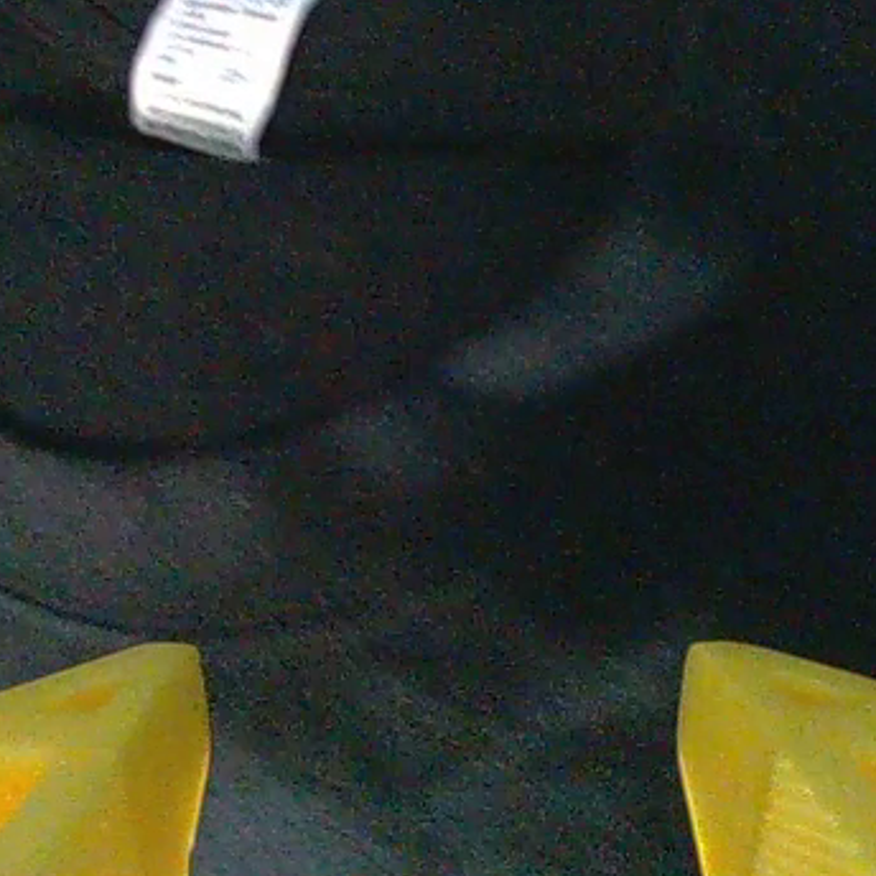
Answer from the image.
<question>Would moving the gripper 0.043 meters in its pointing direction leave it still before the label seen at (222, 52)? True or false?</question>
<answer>True.</answer>
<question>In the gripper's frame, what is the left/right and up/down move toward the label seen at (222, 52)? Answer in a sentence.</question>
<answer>In the end effector's frame, pointing the fingers straight at the label seen at (222, 52) calls for a shift of 3.3 centimeters to the left and 4.2 centimeters up.</answer>
